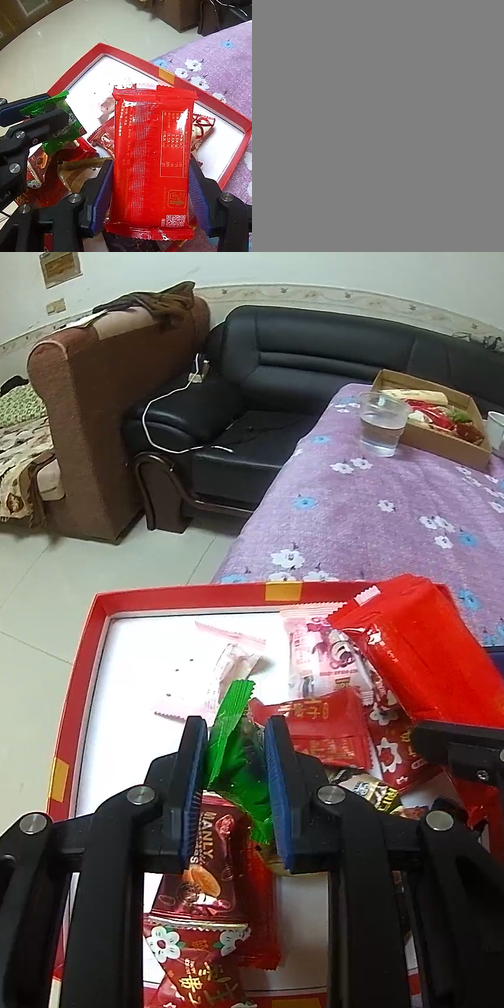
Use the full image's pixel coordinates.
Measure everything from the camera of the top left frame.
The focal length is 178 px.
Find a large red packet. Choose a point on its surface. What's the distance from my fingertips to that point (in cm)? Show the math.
Where the fingertips would meet: at (150, 166), depth ~ 12.9 cm
Large red packet: at (150, 150), depth ~ 11.1 cm
Ahead = object depth - fingertip depth = 11.1 - 12.9 = -1.8 cm
Right of the fingertips ~ 0.0 cm
Down from the fingertips ~ -1.6 cm
Straight-line distance = sqrt(ahead**2 + right**2 + down**2) = sqrt((-1.8)**2 + 0.0**2 + (-1.6)**2) = 2.4 cm
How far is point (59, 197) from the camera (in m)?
0.180
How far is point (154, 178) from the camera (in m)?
0.107
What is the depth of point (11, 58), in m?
1.679
